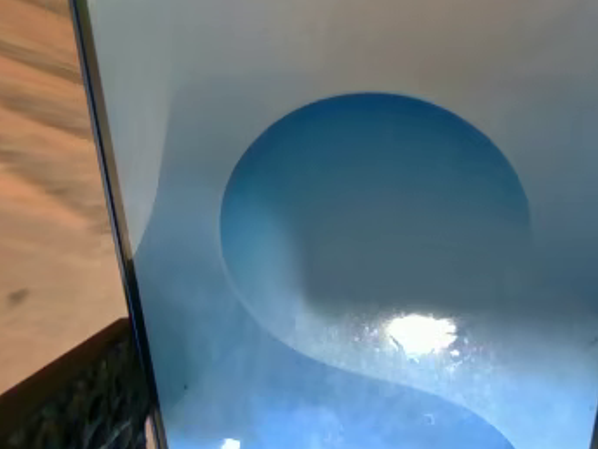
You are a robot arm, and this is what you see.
Question: Move the end effector until it points at the phone seen at [381, 23] — how far in each direction, sideways and vertical?
Answer: right: 1 millimeter / up: 56 millimeters

